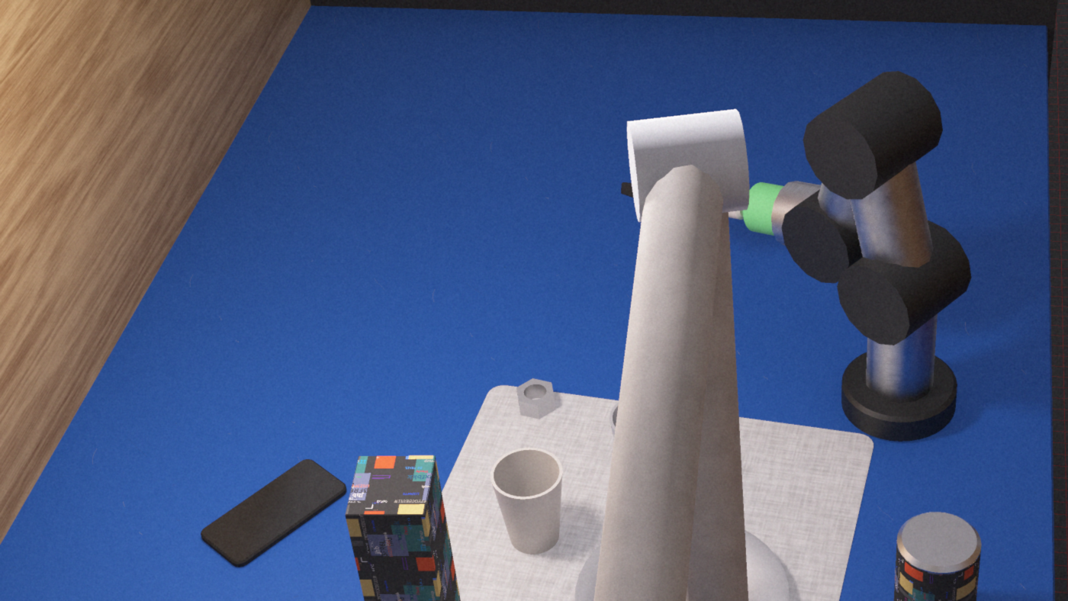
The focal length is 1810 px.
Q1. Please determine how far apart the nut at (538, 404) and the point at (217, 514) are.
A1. About 0.36 m apart.

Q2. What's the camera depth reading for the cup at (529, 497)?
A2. Around 1.74 m.

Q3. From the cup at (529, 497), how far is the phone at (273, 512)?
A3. Around 0.30 m, point to point.

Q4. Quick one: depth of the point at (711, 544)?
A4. Somewhere near 1.21 m.

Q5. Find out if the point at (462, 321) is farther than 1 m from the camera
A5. yes

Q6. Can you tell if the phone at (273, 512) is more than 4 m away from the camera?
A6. no

